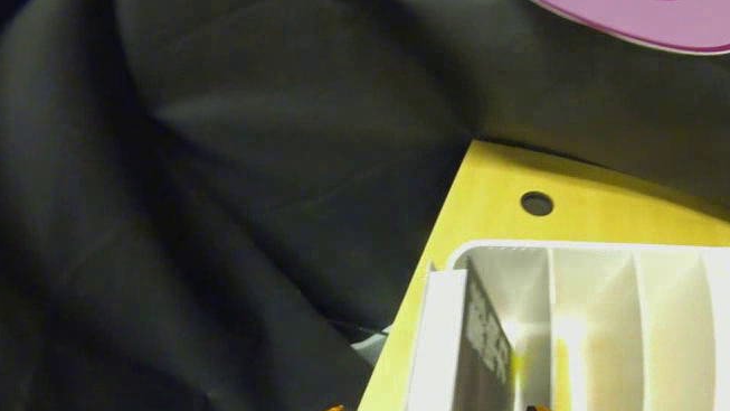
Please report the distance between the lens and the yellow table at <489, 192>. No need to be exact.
roughly 57 centimeters
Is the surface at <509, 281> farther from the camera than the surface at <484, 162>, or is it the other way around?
the surface at <484, 162>
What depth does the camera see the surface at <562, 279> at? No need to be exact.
roughly 29 centimeters
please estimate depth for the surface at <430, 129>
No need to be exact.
roughly 58 centimeters
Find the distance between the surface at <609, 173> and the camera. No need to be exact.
roughly 55 centimeters
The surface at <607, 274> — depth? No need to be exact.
roughly 27 centimeters
